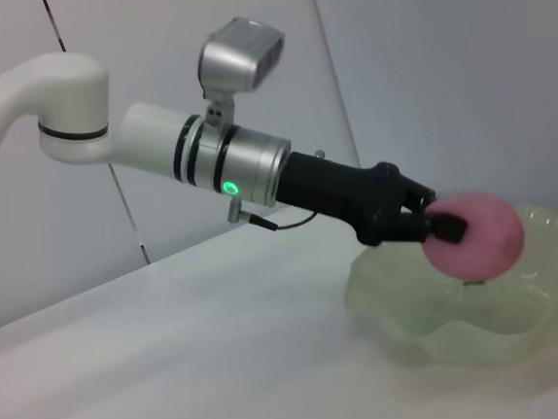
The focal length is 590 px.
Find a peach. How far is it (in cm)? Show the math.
Location: (481, 235)
Edges: (473, 192), (473, 281)
Size in pixels = 281 − 192 = 89 px
Physical size ≈ 6.4 cm
Distance = focal length × physical size ÷ size in pixels = 590 × 6.4 ÷ 89 = 42.4 cm
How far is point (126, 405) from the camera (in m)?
0.54
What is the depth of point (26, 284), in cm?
83.7
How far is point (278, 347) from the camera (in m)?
0.55
